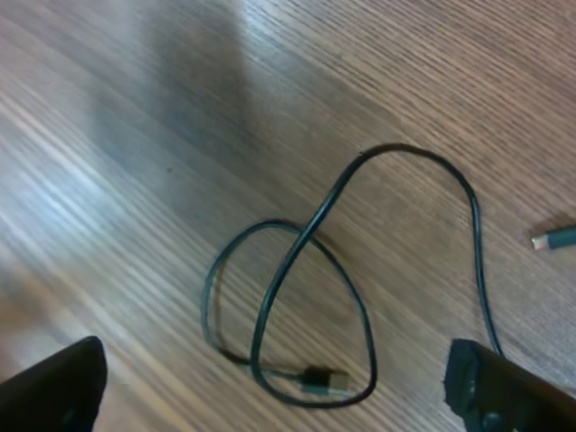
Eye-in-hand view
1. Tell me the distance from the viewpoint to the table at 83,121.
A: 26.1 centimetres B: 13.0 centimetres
A: 26.1 centimetres
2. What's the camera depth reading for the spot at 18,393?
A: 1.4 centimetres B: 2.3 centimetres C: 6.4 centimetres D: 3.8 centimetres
C: 6.4 centimetres
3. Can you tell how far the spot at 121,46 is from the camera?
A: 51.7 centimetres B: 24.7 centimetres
B: 24.7 centimetres
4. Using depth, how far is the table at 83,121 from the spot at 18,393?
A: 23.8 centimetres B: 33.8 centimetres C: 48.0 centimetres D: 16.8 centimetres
A: 23.8 centimetres
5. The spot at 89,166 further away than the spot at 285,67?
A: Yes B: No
A: Yes
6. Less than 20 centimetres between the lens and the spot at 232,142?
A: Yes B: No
B: No
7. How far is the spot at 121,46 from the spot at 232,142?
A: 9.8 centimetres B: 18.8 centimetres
A: 9.8 centimetres
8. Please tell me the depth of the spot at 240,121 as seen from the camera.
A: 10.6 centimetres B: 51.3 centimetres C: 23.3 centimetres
C: 23.3 centimetres
